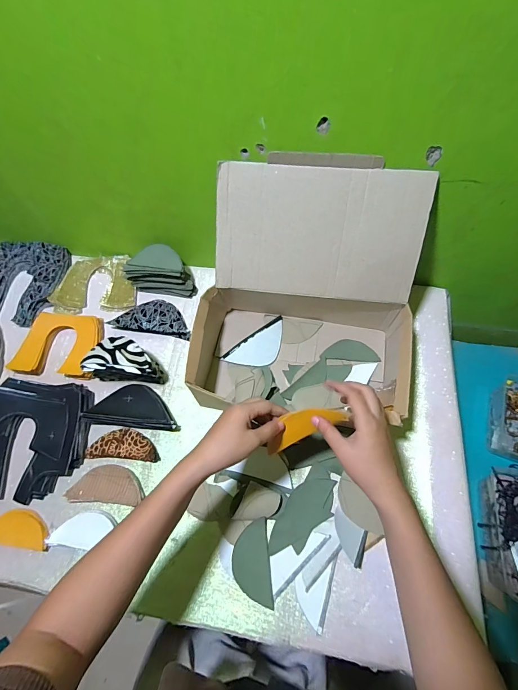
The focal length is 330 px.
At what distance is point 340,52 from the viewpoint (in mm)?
363

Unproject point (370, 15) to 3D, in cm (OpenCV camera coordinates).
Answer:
(11.1, -32.9, 33.2)

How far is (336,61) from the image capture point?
0.370 metres

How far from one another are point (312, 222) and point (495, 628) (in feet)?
2.306

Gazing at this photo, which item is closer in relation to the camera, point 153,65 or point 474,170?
point 153,65

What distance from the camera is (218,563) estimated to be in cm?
48.3

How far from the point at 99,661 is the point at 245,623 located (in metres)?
0.283

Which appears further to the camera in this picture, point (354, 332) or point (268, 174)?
point (354, 332)

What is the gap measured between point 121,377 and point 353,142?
1.750 feet

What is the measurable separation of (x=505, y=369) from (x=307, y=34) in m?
0.709

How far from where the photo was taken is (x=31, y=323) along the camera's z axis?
0.675 meters

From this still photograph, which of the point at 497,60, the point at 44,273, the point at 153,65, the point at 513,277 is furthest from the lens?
the point at 44,273

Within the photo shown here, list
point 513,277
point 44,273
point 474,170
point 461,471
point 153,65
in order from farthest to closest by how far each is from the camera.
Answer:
point 44,273, point 513,277, point 461,471, point 474,170, point 153,65

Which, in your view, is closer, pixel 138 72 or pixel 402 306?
pixel 138 72

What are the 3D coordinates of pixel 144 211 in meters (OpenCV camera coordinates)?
(-0.214, -0.250, 0.626)

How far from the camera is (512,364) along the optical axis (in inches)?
28.35

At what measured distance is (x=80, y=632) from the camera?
29.1 cm

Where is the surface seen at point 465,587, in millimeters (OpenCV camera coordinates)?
(278, 325, 447)

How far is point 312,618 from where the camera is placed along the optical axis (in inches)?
17.74

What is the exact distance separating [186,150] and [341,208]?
0.245 m

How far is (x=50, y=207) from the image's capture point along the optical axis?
644 mm

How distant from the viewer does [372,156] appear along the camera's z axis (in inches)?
17.93

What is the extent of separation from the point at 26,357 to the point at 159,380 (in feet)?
0.835
